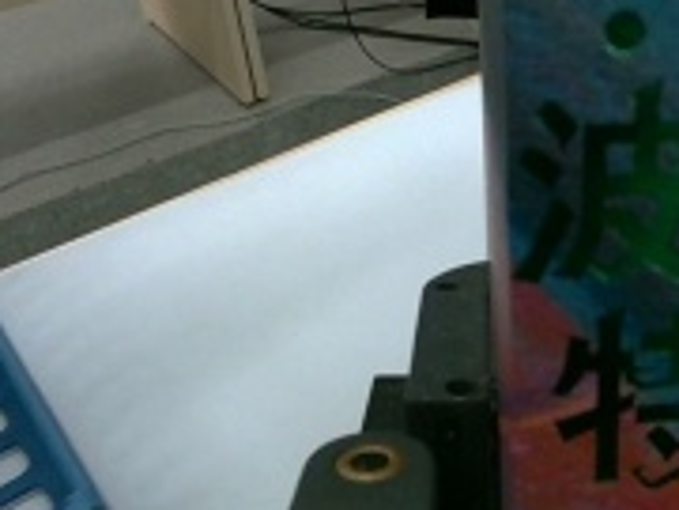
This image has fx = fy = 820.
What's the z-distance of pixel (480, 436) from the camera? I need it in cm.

Approx. 8 cm.

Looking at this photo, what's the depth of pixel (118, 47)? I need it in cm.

Approx. 213 cm.

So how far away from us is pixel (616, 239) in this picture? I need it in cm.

Approx. 6 cm.

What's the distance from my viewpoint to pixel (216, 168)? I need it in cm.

Approx. 167 cm.

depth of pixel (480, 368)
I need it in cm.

Approx. 9 cm.

